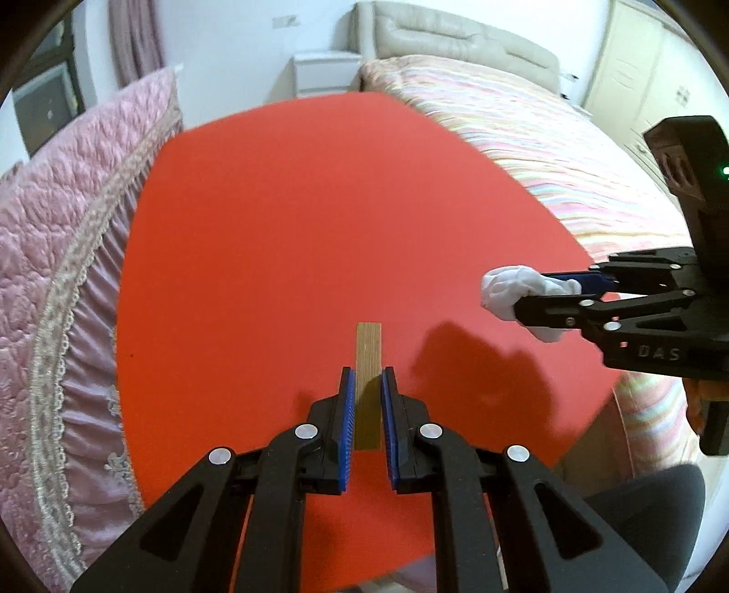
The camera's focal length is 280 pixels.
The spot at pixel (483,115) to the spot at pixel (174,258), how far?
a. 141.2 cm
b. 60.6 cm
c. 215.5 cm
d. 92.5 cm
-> d
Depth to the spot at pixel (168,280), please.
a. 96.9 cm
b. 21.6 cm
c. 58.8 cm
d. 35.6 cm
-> b
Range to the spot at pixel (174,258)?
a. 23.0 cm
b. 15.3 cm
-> a
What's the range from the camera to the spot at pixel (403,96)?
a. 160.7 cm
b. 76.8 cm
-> b
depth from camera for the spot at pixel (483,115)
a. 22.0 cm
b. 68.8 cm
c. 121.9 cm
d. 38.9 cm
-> b
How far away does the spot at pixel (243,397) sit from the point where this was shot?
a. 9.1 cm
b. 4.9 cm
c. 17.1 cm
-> c
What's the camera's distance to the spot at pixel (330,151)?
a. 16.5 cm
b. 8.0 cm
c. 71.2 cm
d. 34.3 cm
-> d
